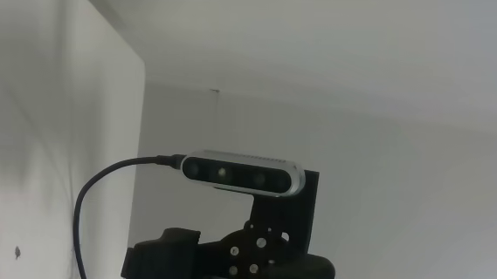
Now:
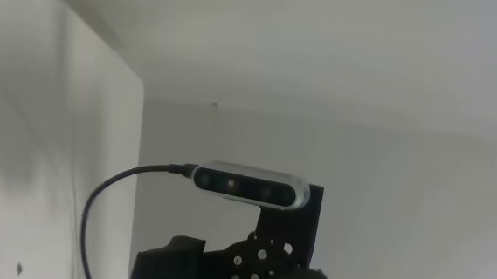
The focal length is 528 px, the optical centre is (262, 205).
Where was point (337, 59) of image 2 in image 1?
[351, 44]
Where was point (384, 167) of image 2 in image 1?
[389, 158]
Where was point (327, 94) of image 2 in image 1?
[337, 81]
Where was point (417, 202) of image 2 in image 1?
[420, 195]
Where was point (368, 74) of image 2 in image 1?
[381, 61]
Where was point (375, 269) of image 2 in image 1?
[375, 261]
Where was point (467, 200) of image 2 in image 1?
[471, 195]
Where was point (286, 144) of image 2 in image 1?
[290, 131]
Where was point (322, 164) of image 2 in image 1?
[326, 153]
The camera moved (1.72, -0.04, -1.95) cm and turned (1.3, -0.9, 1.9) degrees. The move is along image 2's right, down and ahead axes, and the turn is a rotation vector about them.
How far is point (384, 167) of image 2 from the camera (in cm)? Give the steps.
In image 1: (389, 158)
Lens distortion: small
With the camera's turn undone = (389, 158) rotated by (-1.3, 0.9, -1.9) degrees = (396, 166)
Parallax in x = 396 - 384 = 12 px
Pixels from centre = 396 - 262 = 134 px
Depth = (focal length * move right - pixels from centre * move ahead) / parallax = (528 * 1.72 - 134 * (-1.95)) / 12 = (908.16 - (-261.3)) / 12 = 1169.46 / 12 = 97.5 cm
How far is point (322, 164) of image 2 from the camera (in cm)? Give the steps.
In image 1: (326, 153)
Lens distortion: small
With the camera's turn undone = (326, 153) rotated by (-1.3, 0.9, -1.9) degrees = (333, 163)
Parallax in x = 333 - 322 = 11 px
Pixels from centre = 333 - 262 = 71 px
Depth = (focal length * move right - pixels from centre * move ahead) / parallax = (528 * 1.72 - 71 * (-1.95)) / 11 = (908.16 - (-138.45)) / 11 = 1046.61 / 11 = 95.1 cm
